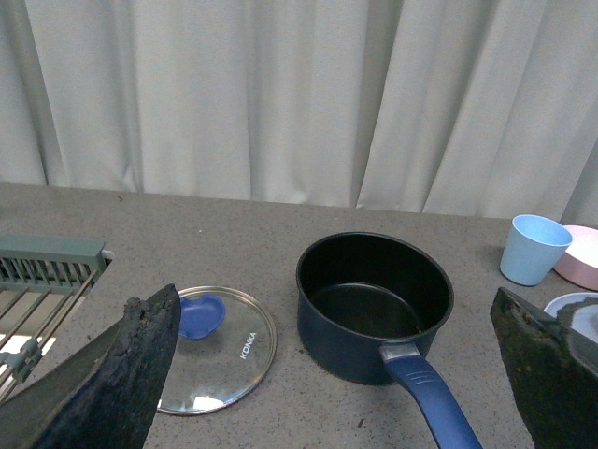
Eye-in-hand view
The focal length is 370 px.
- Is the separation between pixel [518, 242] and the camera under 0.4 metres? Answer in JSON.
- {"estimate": false}
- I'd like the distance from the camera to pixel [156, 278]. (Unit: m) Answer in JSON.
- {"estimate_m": 0.517}
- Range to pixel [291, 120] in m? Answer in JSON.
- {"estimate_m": 0.625}
